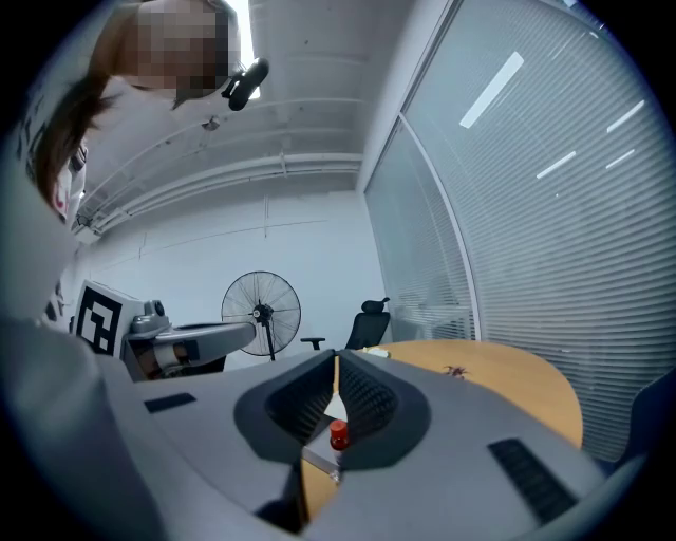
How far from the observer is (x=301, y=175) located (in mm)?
2257

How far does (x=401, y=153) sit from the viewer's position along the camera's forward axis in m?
1.08

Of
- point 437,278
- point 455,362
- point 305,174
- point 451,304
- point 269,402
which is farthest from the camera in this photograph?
point 305,174

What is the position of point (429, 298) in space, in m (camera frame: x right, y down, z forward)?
(0.628, 0.186, 1.064)

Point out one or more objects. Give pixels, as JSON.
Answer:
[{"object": "red cap", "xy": [338, 434]}]

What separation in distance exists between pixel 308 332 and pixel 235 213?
77.46 inches

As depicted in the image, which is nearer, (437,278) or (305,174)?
(437,278)

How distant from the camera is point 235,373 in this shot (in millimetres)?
61

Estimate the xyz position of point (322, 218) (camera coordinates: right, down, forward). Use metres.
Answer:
(-0.263, -0.734, 2.079)

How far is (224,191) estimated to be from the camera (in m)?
2.09

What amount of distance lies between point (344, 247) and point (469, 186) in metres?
1.50

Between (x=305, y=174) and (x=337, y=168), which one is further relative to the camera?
(x=305, y=174)

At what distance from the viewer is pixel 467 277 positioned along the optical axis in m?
0.70

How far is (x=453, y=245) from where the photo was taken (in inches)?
31.49

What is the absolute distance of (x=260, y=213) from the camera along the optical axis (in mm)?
2041

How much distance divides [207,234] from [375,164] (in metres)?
2.43

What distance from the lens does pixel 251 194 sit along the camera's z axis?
210.7 cm

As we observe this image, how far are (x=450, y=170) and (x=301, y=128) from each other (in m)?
2.18
